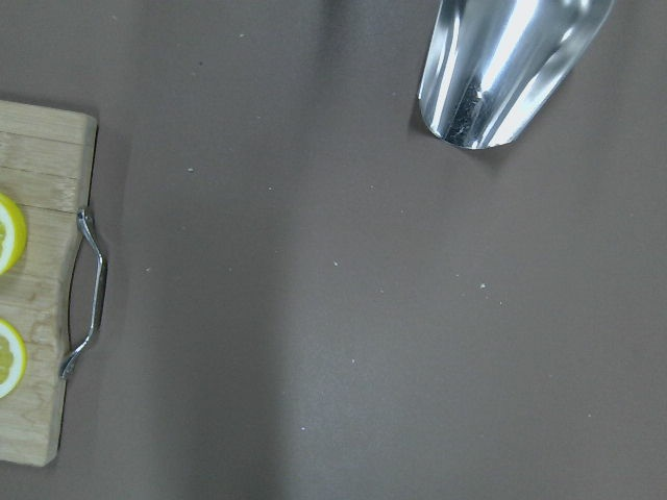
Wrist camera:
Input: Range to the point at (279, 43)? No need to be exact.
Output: Its depth is about 33 centimetres.
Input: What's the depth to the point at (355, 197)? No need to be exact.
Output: Depth: 33 centimetres.
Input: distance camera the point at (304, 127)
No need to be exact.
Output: I'd say 33 centimetres.
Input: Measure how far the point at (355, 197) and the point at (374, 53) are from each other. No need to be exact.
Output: Close to 10 centimetres.
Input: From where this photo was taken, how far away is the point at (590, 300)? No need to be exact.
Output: I'd say 34 centimetres.
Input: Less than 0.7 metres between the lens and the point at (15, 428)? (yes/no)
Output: yes
